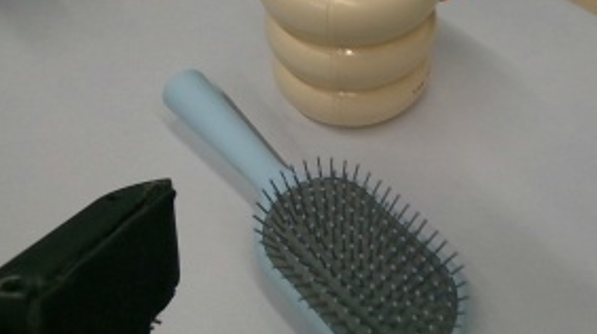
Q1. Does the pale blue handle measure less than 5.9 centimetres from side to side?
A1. yes

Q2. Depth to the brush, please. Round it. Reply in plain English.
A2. It's about 22 centimetres away.

